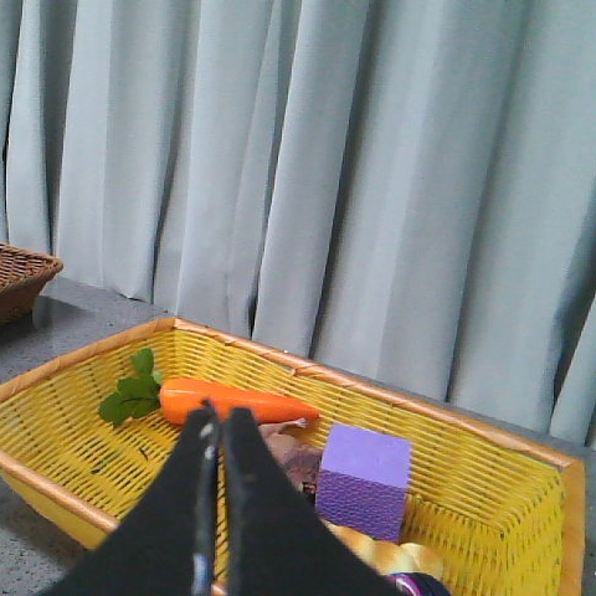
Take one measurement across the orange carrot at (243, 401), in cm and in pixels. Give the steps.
Physical span ≈ 12.3 cm
Edges: (160, 401), (299, 401)
Span in pixels = 299 - 160 = 139 px
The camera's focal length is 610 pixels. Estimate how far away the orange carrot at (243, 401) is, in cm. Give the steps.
Depth = focal length · physical span / span in pixels = 610 · 12.3 / 139 = 54.0 cm
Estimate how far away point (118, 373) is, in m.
0.556
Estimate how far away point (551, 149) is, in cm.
60.2
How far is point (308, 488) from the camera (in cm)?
44.4
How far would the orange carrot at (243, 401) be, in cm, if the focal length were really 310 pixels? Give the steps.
Depth = focal length · physical span / span in pixels = 310 · 12.3 / 139 = 27.4 cm
